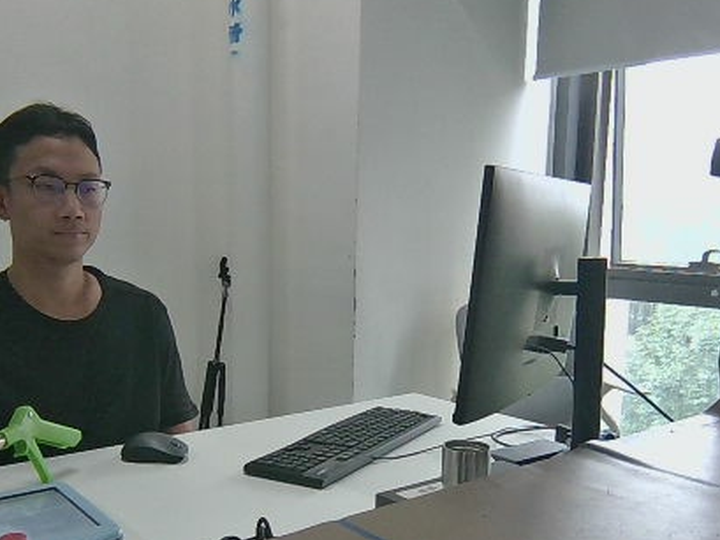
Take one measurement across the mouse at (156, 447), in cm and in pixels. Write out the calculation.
Actual size ≈ 9.9 cm
Opposite edges: (124, 446), (187, 448)
Size in the image = √((187 − 124)² + (448 − 446)²) = 63 px
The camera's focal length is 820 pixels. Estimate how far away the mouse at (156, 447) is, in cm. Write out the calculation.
Depth = focal length × actual size ÷ size in the image = 820 × 9.9 ÷ 63 = 128.9 cm
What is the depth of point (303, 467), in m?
1.228
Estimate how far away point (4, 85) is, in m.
2.357
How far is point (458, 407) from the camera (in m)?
1.015
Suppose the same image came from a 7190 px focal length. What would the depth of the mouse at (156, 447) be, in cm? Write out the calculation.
Depth = focal length × actual size ÷ size in the image = 7190 × 9.9 ÷ 63 = 1129.9 cm
